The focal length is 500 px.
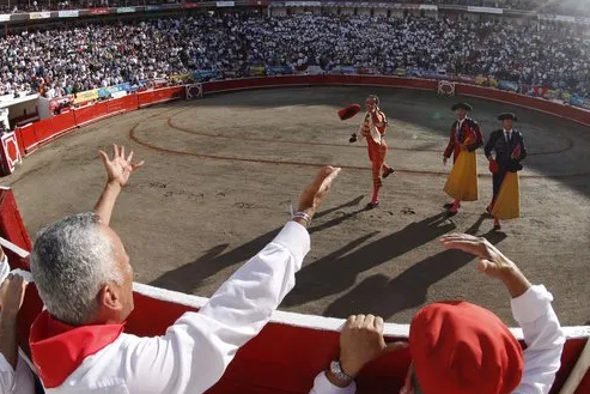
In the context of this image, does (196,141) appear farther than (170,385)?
Yes

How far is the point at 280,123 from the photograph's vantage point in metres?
18.3

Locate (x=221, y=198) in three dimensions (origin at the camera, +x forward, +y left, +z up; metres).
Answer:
(10.75, 1.56, -0.03)

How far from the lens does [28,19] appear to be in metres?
30.2

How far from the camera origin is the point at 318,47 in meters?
36.1

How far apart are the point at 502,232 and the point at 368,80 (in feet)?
70.1

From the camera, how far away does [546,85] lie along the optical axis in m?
27.0

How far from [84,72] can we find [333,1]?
23.4 m

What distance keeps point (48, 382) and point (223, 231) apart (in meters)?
7.37

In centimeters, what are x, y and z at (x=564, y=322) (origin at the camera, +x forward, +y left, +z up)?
(620, -339, -158)

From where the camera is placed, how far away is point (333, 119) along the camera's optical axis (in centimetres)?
1915

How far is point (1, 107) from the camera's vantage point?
20.6m

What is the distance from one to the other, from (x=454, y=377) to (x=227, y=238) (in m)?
7.48

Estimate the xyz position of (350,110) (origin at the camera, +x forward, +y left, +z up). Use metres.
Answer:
(8.53, -0.93, 1.45)

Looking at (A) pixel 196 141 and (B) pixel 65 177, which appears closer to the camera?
(B) pixel 65 177

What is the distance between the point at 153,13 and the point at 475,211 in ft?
115

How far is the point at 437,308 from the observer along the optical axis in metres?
1.56

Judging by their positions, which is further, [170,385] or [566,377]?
[566,377]

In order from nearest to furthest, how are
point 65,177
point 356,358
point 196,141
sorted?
point 356,358, point 65,177, point 196,141

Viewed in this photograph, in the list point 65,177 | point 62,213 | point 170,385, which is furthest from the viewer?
point 65,177

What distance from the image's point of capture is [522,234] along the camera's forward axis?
8.94 meters

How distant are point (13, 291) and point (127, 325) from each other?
2.35ft

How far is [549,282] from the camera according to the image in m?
7.29
